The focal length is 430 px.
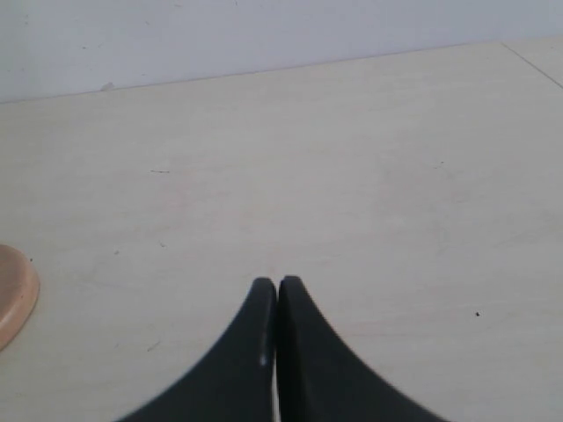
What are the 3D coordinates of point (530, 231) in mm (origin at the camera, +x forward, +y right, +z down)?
(342, 195, 30)

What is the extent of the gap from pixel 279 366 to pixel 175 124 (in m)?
0.486

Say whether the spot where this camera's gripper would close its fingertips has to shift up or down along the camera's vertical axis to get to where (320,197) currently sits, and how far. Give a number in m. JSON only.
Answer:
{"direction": "up", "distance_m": 0.028}

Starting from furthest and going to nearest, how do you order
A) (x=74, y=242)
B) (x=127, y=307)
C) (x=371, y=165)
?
(x=371, y=165) → (x=74, y=242) → (x=127, y=307)

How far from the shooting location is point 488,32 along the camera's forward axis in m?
0.649

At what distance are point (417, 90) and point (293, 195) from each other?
256mm

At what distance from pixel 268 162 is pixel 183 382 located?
39.6 cm

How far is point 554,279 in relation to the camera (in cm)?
30.5

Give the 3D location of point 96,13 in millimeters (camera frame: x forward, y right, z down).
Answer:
(585, -246, -240)

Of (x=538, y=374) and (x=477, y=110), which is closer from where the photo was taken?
(x=538, y=374)

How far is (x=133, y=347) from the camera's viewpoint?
0.976ft

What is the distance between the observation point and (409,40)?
645 mm

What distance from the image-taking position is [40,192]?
45.9 centimetres

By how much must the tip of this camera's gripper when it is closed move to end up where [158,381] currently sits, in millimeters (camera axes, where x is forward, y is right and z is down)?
(156, -76, 87)

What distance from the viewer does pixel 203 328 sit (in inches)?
11.96

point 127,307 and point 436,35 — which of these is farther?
point 436,35

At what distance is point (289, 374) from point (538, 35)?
74.3cm

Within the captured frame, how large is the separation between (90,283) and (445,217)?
0.968ft

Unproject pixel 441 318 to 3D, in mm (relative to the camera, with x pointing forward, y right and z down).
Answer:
(290, 107, 83)

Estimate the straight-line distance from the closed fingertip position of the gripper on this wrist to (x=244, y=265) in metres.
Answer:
0.230

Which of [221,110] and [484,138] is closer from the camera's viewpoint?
[484,138]

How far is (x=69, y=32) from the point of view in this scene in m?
0.596

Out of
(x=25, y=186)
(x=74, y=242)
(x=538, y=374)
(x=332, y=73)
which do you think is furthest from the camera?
(x=332, y=73)

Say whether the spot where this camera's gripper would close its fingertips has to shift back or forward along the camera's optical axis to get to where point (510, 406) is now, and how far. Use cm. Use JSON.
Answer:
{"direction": "forward", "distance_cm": 12.1}

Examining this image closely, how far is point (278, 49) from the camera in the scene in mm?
636

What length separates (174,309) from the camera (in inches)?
12.55

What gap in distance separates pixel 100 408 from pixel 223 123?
1.152 ft
